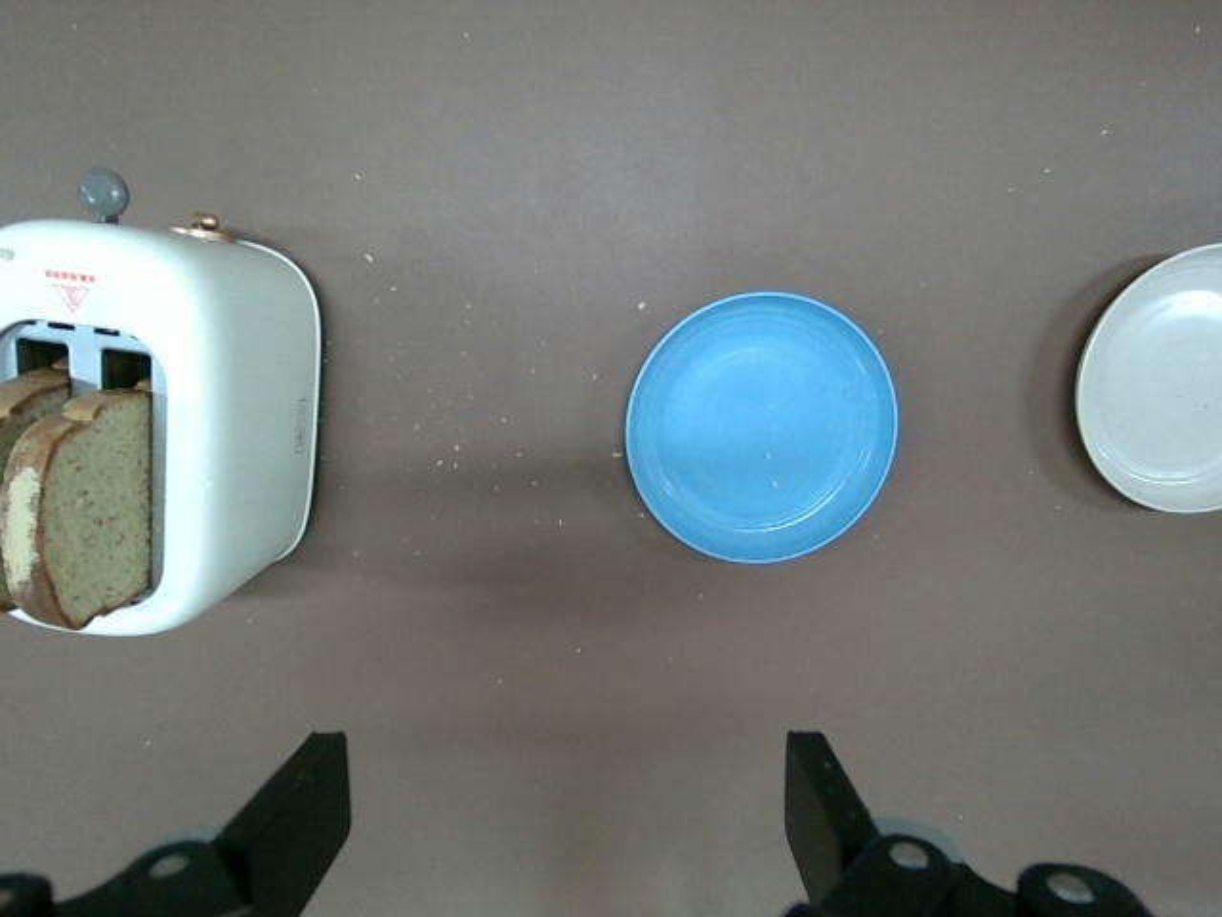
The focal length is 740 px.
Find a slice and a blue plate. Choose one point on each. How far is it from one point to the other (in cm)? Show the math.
Slice: at (79, 488), depth ≈ 33.9 cm
Blue plate: at (760, 430), depth ≈ 55.7 cm
Gap in the image plane ≈ 35.8 cm
Depth gap = 55.7 - 33.9 = 21.8 cm
Distance = sqrt(gap in the image plane^2 + depth gap^2) = sqrt(35.8^2 + 21.8^2) = 41.9 cm
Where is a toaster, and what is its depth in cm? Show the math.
Position in the image: (197, 310)
Edge pixels: (160, 232), (160, 631)
Span in pixels = 631 - 232 = 399 px
Actual span ≈ 21.7 cm
Depth = focal length * actual span / span in pixels = 740 * 21.7 / 399 = 40.2 cm
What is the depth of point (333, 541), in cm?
56.8
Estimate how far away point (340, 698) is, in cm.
59.6
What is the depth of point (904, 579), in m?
0.592
